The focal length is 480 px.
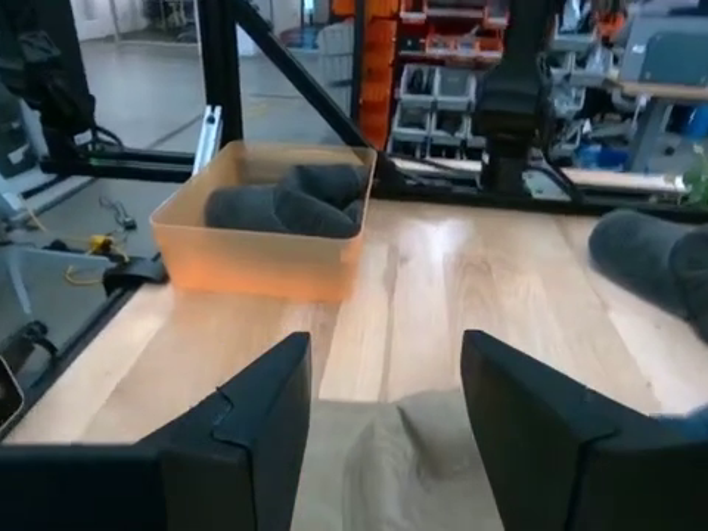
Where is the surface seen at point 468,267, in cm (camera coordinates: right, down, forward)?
(11.5, 0.2, 48.9)

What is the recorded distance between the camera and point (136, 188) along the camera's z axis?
111.83 inches

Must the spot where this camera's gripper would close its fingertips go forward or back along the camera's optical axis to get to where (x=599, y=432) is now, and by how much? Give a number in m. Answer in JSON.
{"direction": "back", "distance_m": 0.048}

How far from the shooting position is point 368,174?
567 millimetres

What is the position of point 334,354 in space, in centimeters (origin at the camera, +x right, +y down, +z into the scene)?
(-1.6, 6.8, 36.5)

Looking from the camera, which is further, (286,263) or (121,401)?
(286,263)

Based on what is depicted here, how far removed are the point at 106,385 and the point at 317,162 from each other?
0.38 m

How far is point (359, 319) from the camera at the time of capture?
40.6 centimetres

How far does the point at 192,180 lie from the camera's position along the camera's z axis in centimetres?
49.0

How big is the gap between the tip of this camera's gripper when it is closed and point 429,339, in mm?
286

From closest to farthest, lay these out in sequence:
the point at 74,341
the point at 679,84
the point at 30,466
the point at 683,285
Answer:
the point at 30,466
the point at 74,341
the point at 683,285
the point at 679,84

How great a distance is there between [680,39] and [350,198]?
1.99 m

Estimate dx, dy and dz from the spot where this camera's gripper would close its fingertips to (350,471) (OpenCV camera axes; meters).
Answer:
(-0.008, 0.101, 0.169)

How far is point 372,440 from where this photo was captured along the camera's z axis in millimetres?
298

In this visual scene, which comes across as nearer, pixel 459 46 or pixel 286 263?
pixel 286 263

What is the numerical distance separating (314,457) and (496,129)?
1.471ft

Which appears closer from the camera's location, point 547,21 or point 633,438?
point 633,438

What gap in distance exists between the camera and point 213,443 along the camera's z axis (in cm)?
5.9

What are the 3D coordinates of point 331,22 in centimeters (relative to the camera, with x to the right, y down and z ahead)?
(-12.8, -132.1, 259.9)

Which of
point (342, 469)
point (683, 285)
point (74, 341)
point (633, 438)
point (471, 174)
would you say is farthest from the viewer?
point (471, 174)

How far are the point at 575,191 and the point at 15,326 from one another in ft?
5.94

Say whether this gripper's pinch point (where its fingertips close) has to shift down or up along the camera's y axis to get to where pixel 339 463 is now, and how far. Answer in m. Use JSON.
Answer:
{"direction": "down", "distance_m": 0.099}

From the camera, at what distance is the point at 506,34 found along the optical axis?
21.32 inches

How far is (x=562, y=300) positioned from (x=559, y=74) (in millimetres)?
1809

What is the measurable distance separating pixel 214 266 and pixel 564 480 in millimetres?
380

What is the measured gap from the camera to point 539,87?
1.783 ft

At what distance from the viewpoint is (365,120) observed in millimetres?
2569
